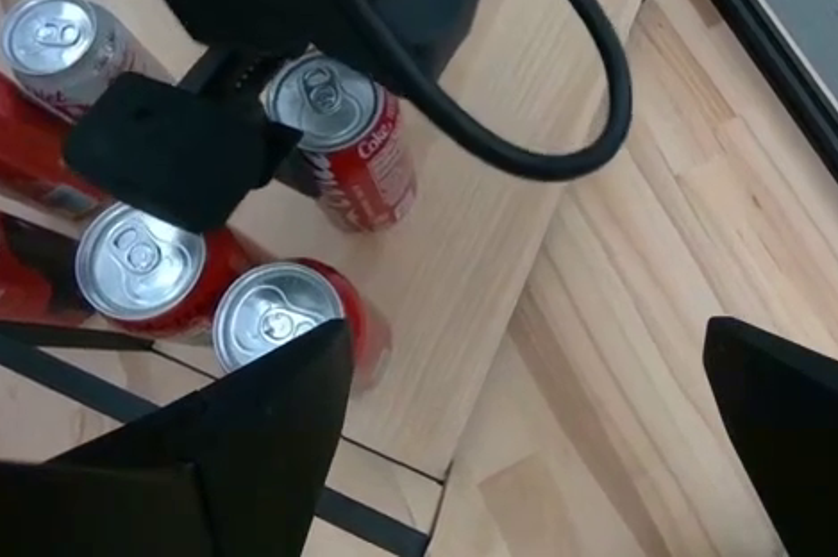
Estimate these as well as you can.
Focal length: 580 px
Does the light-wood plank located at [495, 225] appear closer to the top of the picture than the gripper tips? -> Yes.
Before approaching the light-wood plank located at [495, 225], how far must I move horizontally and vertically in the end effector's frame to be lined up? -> The alignment correction needed for the light-wood plank located at [495, 225] in the gripper's frame is 3 millimetres left and 71 millimetres down.
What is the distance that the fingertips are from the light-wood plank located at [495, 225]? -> The light-wood plank located at [495, 225] is 275 millimetres away.
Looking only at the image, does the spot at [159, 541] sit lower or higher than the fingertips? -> The spot at [159, 541] is lower in the image.
